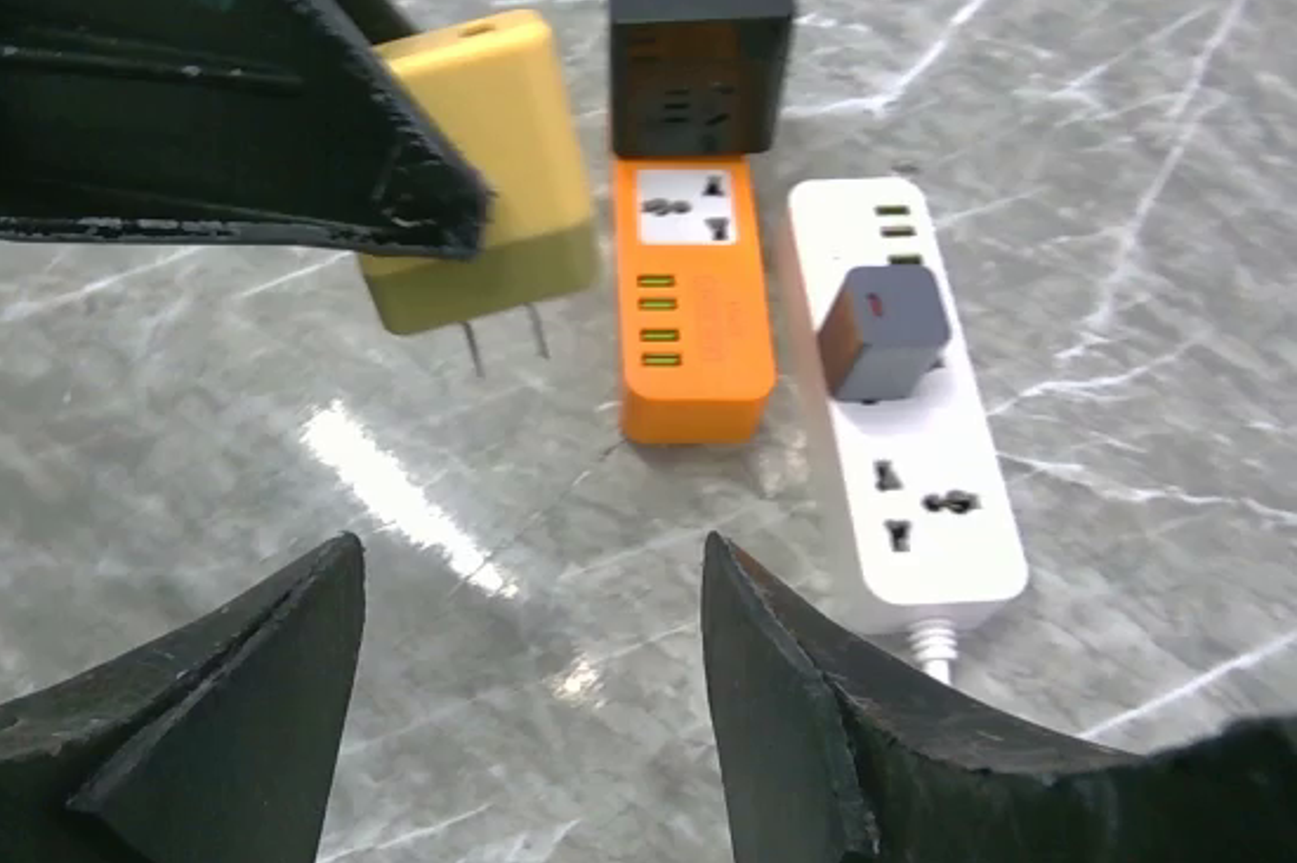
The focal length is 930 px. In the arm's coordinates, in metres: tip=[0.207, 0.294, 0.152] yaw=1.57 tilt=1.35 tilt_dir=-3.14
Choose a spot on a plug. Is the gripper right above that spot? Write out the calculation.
Plug: pixel (524, 142)
Spot straight below the gripper: (556, 731)
Offset right in the picture ≈ 0.001 m
Offset up in the picture ≈ 0.059 m
Picture right, in the arm's axes = (cos(yaw), sin(yaw)) = (cos(1.57), sin(1.57)) = (0.001, 1.000)
Picture up, in the arm's axes = (-sin(yaw), cos(yaw)) = (-1.000, 0.001)
Move = offset right × picture right + offset up × picture up = 0.001 × (0.001, 1.000) + 0.059 × (-1.000, 0.001) = (-0.059, 0.001) m
Goal = tip + move = (0.207, 0.294) + (-0.059, 0.001) = (0.148, 0.295) m
Distance to move = √((-0.059)² + 0.001²) = 0.059 m
Lined up (within 0.02 m)? 0.059 ≥ 0.02, so no
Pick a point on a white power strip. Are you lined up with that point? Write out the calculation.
White power strip: pixel (916, 453)
Spot straight below the gripper: (556, 731)
Offset right in the picture ≈ 0.112 m
Offset up in the picture ≈ 0.078 m
Picture right, in the arm's axes = (cos(yaw), sin(yaw)) = (cos(1.57), sin(1.57)) = (0.001, 1.000)
Picture up, in the arm's axes = (-sin(yaw), cos(yaw)) = (-1.000, 0.001)
Move = offset right × picture right + offset up × picture up = 0.112 × (0.001, 1.000) + 0.078 × (-1.000, 0.001) = (-0.078, 0.112) m
Goal = tip + move = (0.207, 0.294) + (-0.078, 0.112) = (0.129, 0.406) m
Distance to move = √((-0.078)² + 0.112²) = 0.136 m
Lined up (within 0.02 m)? 0.136 ≥ 0.02, so no
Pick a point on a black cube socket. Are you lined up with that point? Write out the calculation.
Black cube socket: pixel (701, 29)
Spot straight below the gripper: (556, 731)
Offset right in the picture ≈ 0.047 m
Offset up in the picture ≈ 0.194 m
Picture right, in the arm's axes = (cos(yaw), sin(yaw)) = (cos(1.57), sin(1.57)) = (0.001, 1.000)
Picture up, in the arm's axes = (-sin(yaw), cos(yaw)) = (-1.000, 0.001)
Move = offset right × picture right + offset up × picture up = 0.047 × (0.001, 1.000) + 0.194 × (-1.000, 0.001) = (-0.194, 0.047) m
Goal = tip + move = (0.207, 0.294) + (-0.194, 0.047) = (0.013, 0.341) m
Distance to move = √((-0.194)² + 0.047²) = 0.200 m
Lined up (within 0.02 m)? 0.200 ≥ 0.02, so no
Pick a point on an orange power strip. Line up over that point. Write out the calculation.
Orange power strip: pixel (692, 300)
Spot straight below the gripper: (556, 731)
Offset right in the picture ≈ 0.046 m
Offset up in the picture ≈ 0.134 m
Picture right, in the arm's axes = (cos(yaw), sin(yaw)) = (cos(1.57), sin(1.57)) = (0.001, 1.000)
Picture up, in the arm's axes = (-sin(yaw), cos(yaw)) = (-1.000, 0.001)
Move = offset right × picture right + offset up × picture up = 0.046 × (0.001, 1.000) + 0.134 × (-1.000, 0.001) = (-0.134, 0.046) m
Goal = tip + move = (0.207, 0.294) + (-0.134, 0.046) = (0.073, 0.340) m
Distance to move = √((-0.134)² + 0.046²) = 0.142 m
Lined up already (within 0.02 m)? 0.142 ≥ 0.02, so no
